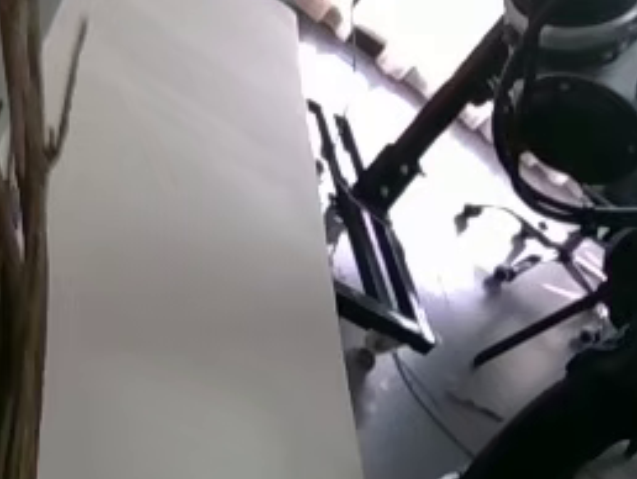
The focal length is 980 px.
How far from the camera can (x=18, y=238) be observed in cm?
9.0

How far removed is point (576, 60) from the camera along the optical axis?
0.43 meters

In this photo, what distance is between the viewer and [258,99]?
1.932ft

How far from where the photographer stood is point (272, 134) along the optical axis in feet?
1.84

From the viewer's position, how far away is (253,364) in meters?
0.37

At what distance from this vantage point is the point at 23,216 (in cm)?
8.9

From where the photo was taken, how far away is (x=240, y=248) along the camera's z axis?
42.8 cm

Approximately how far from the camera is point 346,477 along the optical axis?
1.159ft
